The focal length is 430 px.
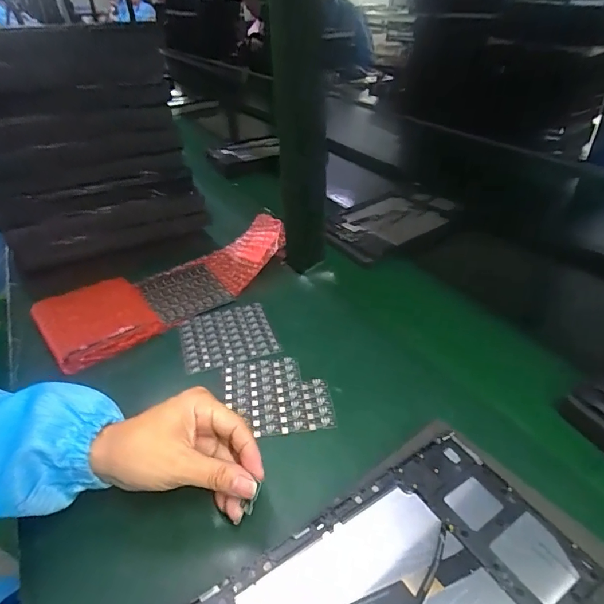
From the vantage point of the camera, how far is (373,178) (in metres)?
0.924

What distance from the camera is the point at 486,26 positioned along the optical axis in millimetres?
1115

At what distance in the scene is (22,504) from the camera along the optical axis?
276 mm

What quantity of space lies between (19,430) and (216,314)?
0.827 feet

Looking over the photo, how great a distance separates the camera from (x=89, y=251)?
21.93 inches

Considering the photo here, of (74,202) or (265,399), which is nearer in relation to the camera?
(265,399)

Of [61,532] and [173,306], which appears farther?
[173,306]

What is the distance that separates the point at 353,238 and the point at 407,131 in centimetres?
80.1

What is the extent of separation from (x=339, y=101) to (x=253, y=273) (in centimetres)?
115.7

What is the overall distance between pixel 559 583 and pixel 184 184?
0.557m

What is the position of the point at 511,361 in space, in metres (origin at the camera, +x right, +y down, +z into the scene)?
(0.217, 0.061, 0.442)

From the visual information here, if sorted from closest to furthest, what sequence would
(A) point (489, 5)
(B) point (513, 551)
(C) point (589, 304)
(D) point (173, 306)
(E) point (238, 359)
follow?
(B) point (513, 551) → (E) point (238, 359) → (D) point (173, 306) → (C) point (589, 304) → (A) point (489, 5)

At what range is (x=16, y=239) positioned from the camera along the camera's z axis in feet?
1.658

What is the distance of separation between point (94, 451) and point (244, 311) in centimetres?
25.6

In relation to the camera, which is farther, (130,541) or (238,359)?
(238,359)

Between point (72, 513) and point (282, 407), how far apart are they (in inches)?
7.21

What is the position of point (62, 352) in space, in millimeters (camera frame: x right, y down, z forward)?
(-246, 52, 438)

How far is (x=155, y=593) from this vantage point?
299 millimetres

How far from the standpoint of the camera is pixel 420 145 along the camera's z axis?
52.12 inches

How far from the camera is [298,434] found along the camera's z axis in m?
0.374

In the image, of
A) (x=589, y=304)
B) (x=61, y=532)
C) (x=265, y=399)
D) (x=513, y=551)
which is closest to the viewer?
(x=513, y=551)

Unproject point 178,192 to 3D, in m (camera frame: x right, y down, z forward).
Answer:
(-0.167, -0.148, 0.577)

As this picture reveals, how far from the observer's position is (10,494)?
0.901ft
